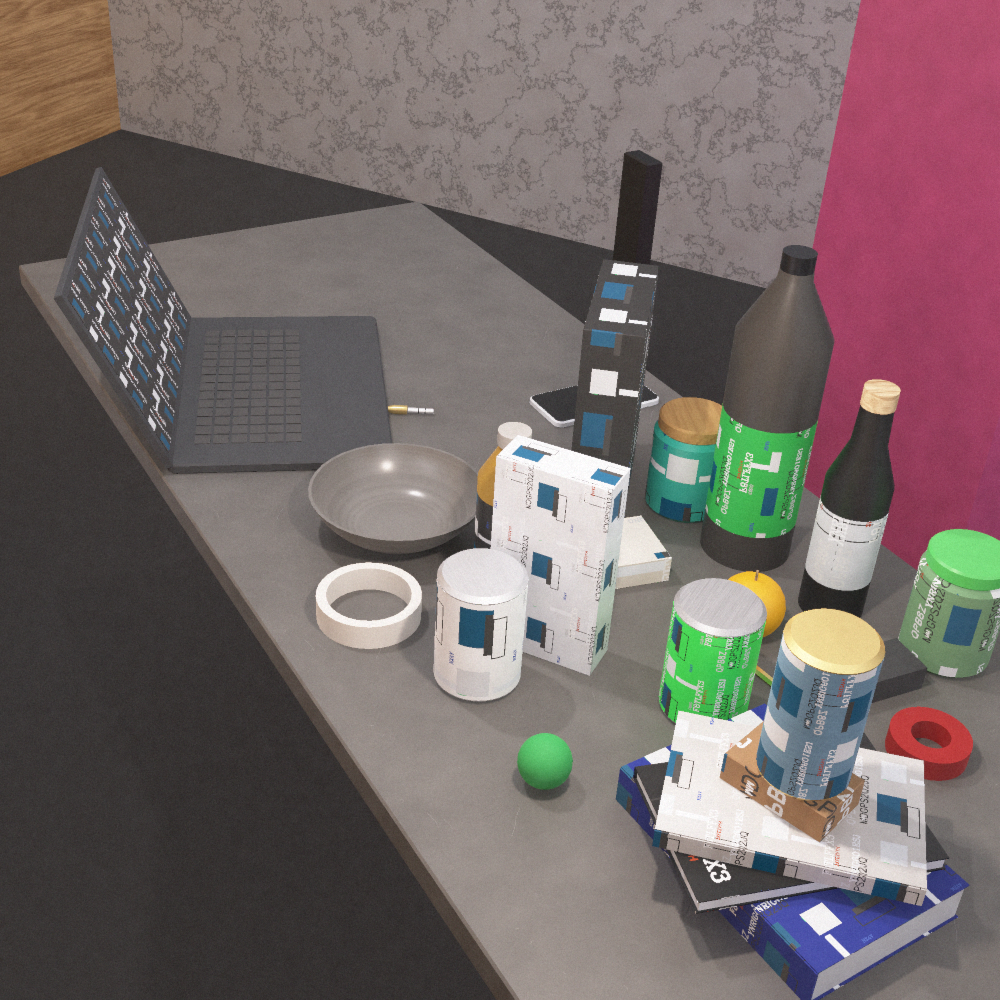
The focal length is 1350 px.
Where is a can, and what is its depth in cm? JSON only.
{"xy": [712, 649], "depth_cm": 104.9}
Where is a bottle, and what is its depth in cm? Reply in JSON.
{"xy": [853, 509], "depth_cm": 116.4}
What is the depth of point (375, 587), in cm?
123.8
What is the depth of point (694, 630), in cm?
104.8
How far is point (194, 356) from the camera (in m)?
1.571
